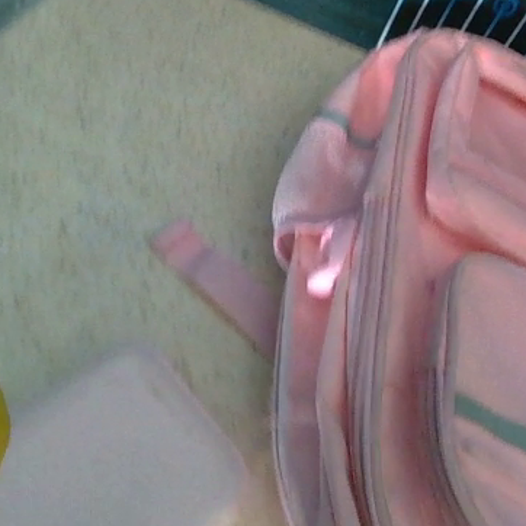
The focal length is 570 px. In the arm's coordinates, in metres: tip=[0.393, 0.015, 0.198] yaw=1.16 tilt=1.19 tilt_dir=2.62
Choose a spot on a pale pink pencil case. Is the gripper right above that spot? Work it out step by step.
Pale pink pencil case: pixel (102, 459)
Going straight down, the gripper lands: below the picture
Error right in the picture ≈ -0.034 m
Error up in the picture ≈ 0.033 m
Picture right, in the arm's axes = (cos(yaw), sin(yaw)) = (cos(1.16), sin(1.16)) = (0.399, 0.917)
Picture up, in the arm's axes = (-sin(yaw), cos(yaw)) = (-0.917, 0.399)
Move = error right × picture right + error up × picture up = -0.034 × (0.399, 0.917) + 0.033 × (-0.917, 0.399) = (-0.044, -0.018) m
Target = tip + move = (0.393, 0.015) + (-0.044, -0.018) = (0.349, -0.003) m
Length of the move = √((-0.044)² + (-0.018)²) = 0.048 m
Lined up (within 0.02 m)? 0.048 ≥ 0.02, so no
